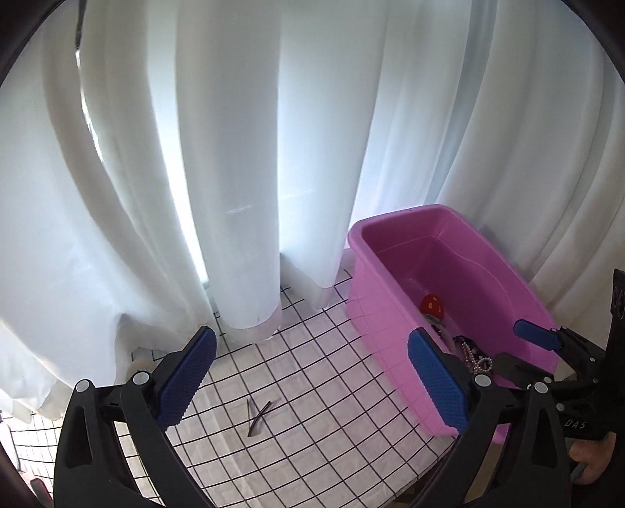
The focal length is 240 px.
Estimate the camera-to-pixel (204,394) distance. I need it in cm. 31.0 centimeters
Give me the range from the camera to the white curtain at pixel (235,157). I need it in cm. 16.7 centimeters
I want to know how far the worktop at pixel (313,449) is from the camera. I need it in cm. 27.2 centimeters
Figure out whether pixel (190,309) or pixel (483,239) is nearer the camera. pixel (190,309)
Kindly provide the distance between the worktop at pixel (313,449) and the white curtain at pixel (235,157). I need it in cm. 37.5 centimeters
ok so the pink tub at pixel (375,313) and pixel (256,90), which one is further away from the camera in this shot the pink tub at pixel (375,313)
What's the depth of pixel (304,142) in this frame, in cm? 25.5 centimeters
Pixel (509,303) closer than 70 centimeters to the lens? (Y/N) Y
